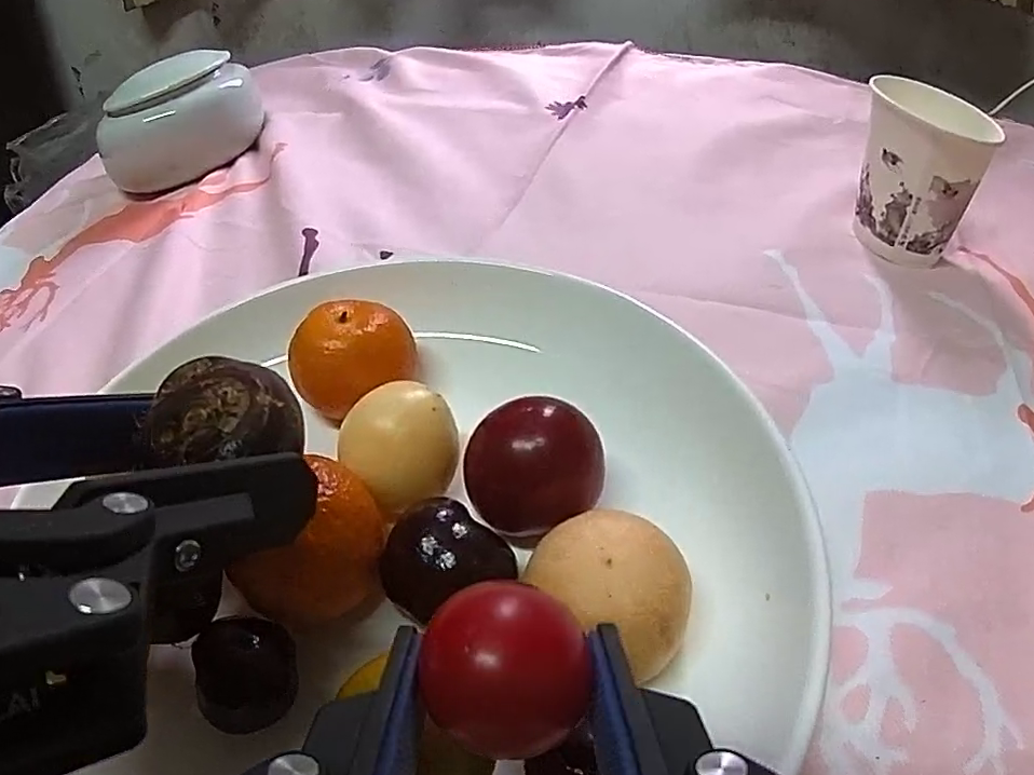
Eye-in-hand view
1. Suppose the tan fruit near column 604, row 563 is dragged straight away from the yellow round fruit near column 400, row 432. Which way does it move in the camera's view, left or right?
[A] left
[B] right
[B]
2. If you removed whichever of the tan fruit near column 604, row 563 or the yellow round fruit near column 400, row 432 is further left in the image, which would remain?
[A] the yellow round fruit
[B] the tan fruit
[B]
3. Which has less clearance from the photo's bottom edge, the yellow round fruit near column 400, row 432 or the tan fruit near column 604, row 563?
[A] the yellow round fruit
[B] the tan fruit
[B]
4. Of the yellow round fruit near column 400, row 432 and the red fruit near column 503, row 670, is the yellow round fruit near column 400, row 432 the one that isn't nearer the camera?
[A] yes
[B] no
[A]
